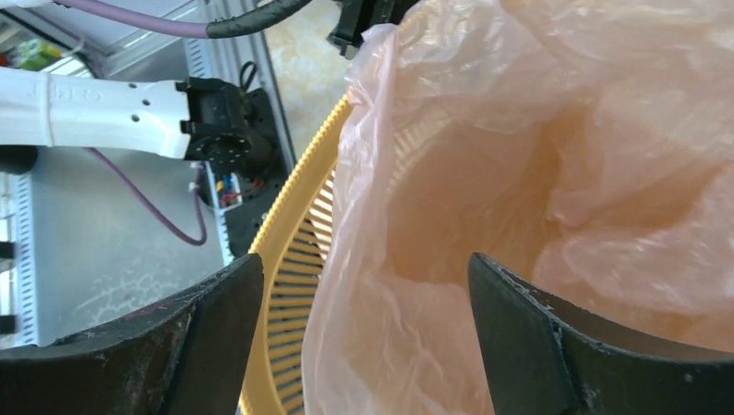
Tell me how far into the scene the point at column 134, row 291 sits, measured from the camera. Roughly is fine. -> 0.57 m
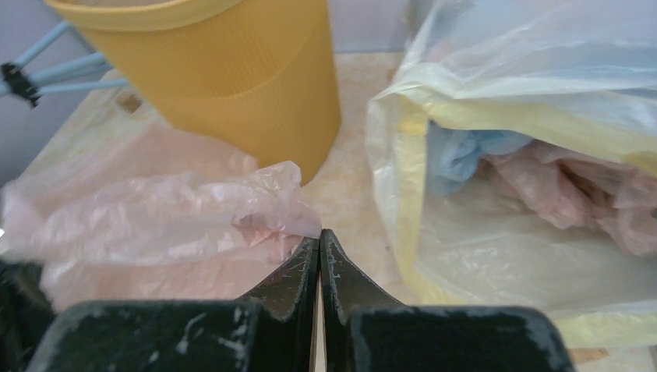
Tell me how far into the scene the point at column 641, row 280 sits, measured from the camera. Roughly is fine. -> 0.31 m
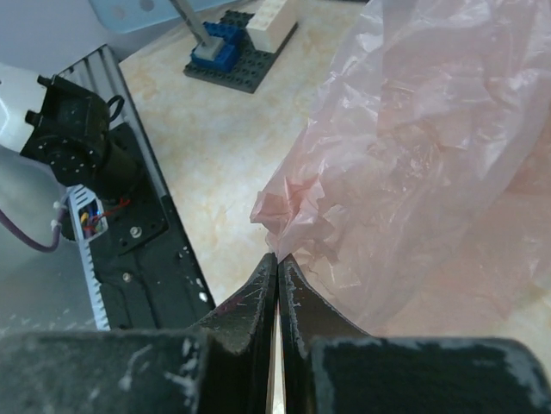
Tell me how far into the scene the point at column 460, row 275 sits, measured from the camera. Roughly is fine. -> 0.32 m
